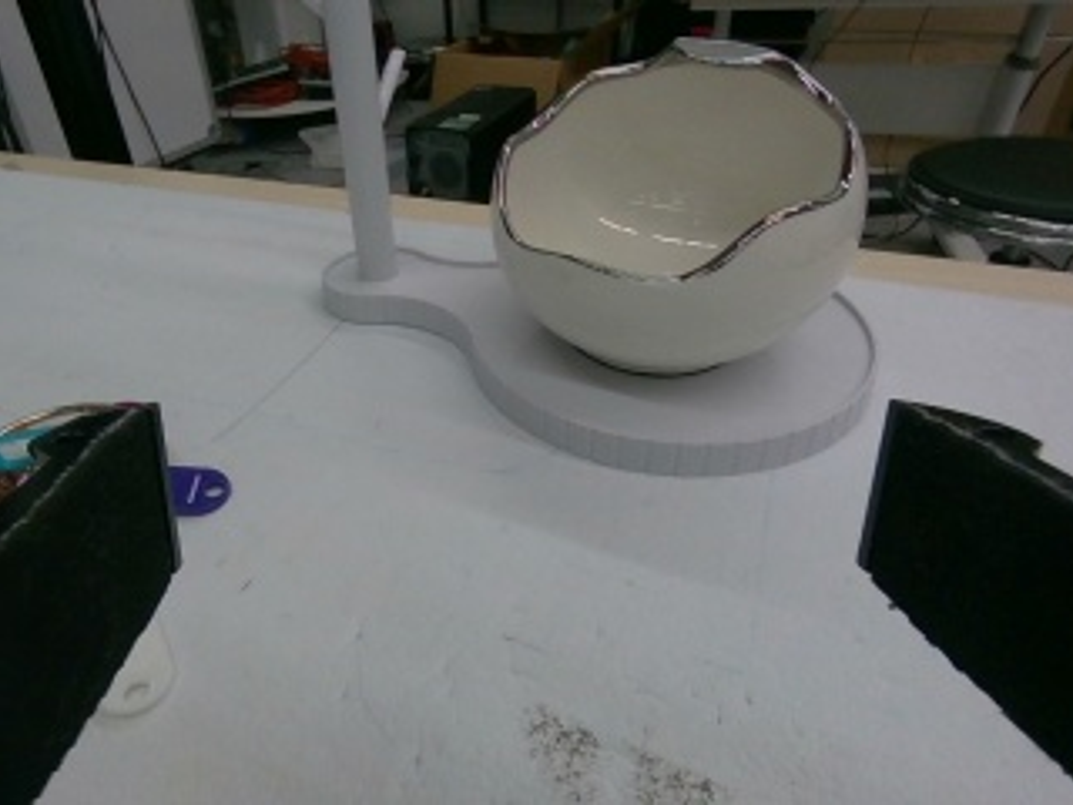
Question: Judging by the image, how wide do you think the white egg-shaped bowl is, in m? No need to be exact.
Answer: 0.12

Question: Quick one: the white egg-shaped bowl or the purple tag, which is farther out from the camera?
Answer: white egg-shaped bowl

